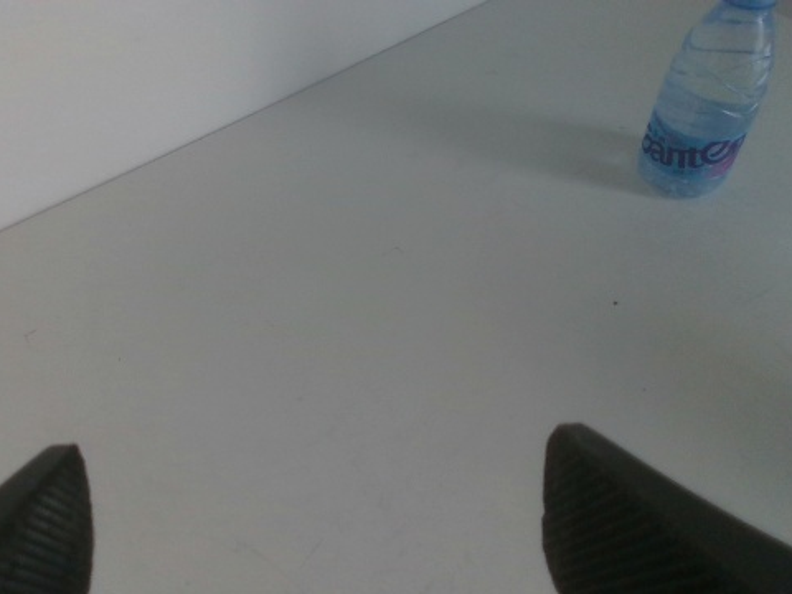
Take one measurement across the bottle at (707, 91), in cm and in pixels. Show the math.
True span ≈ 6.1 cm
Edge pixels: (666, 74), (756, 112)
Span in the image = √((756 - 666)² + (112 - 74)²) = 98 px
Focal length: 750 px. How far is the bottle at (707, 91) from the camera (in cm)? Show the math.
Distance from the camera = focal length · true span / span in the image = 750 · 6.1 / 98 = 46.7 cm
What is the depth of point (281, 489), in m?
0.45
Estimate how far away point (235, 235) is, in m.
0.61
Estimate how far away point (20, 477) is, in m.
0.10
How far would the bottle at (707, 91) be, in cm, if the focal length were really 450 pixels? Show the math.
Distance from the camera = focal length · true span / span in the image = 450 · 6.1 / 98 = 28.0 cm
